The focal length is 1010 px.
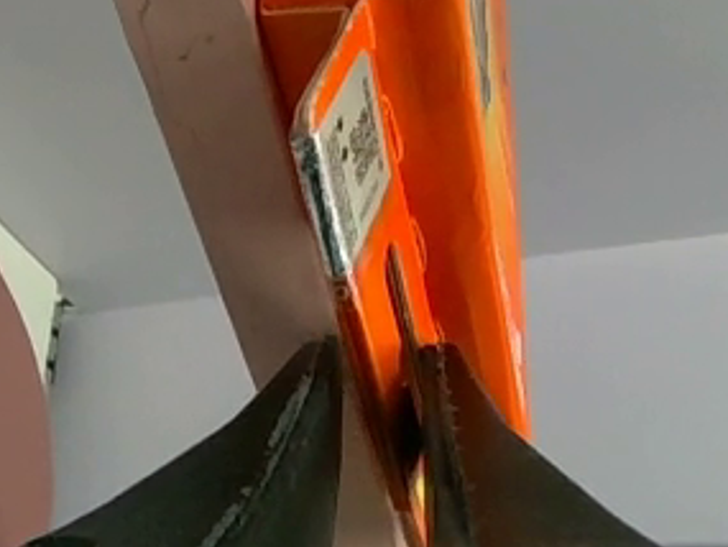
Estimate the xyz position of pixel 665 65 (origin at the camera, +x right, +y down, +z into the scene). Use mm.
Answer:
(192, -132, 625)

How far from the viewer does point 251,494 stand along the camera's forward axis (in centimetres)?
8.8

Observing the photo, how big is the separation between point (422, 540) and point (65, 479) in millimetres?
709

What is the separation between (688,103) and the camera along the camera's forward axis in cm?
65.8

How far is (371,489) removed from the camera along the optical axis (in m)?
0.167

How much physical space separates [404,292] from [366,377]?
0.045 feet

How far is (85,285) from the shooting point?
2.829 ft

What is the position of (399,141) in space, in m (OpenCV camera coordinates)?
(0.005, -0.018, 0.140)

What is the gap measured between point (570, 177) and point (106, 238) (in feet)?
1.195

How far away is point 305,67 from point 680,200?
68.3 centimetres

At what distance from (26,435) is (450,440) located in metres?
0.316

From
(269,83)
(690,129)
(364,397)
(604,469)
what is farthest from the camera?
(604,469)

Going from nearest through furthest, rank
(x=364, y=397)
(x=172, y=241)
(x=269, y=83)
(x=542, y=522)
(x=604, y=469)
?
(x=542, y=522) < (x=269, y=83) < (x=364, y=397) < (x=604, y=469) < (x=172, y=241)

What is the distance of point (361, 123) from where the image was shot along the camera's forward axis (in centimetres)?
12.5

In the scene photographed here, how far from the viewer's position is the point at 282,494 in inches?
3.65

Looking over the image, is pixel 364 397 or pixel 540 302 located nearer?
pixel 364 397

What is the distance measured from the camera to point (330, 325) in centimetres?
14.6

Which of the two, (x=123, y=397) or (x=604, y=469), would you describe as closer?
(x=604, y=469)

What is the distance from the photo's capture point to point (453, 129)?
0.139 meters

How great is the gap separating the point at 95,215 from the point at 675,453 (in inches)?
18.43

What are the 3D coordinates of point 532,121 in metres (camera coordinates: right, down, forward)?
(0.115, -0.103, 0.673)

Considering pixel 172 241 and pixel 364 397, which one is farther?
pixel 172 241

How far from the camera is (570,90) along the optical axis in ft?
2.121
